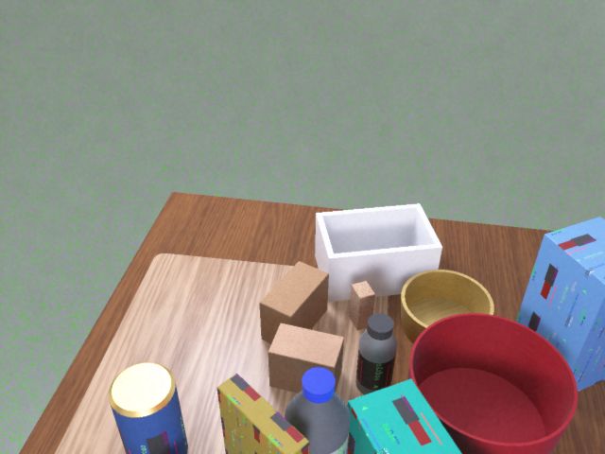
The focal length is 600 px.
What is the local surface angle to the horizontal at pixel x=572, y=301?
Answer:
90°.
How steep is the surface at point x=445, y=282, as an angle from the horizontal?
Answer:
84°.
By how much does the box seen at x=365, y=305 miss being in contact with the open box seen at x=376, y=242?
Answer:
2.8 centimeters.
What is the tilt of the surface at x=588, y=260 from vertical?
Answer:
90°.
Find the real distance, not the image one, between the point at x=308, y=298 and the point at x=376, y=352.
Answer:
12.7 centimeters.
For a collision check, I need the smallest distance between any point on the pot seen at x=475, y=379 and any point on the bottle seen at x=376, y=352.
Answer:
1.9 centimeters.
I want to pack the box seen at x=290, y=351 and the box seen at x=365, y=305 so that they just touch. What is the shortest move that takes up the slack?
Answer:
7.3 centimeters.
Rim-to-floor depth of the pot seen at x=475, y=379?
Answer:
9.1 centimeters.
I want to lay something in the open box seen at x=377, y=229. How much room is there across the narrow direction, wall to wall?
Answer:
8.7 centimeters.
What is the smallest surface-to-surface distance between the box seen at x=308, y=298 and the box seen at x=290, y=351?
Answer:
0.8 centimeters.
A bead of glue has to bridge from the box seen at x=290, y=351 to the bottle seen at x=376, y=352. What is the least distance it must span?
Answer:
2.0 centimeters.
